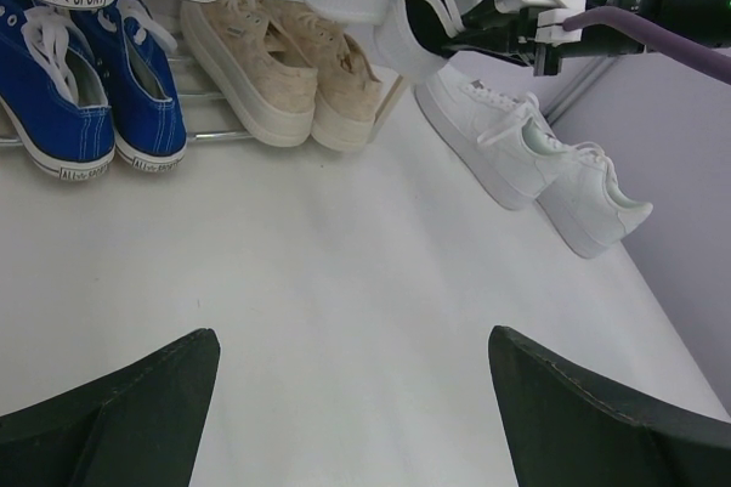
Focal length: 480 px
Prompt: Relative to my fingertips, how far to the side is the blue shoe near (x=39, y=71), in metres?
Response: 0.250 m to the left

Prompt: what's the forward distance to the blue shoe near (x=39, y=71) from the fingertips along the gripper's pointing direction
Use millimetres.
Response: 283 mm

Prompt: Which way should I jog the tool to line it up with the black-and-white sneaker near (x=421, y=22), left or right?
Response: Right

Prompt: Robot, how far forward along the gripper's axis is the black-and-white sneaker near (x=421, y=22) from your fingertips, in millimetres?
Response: 349 mm

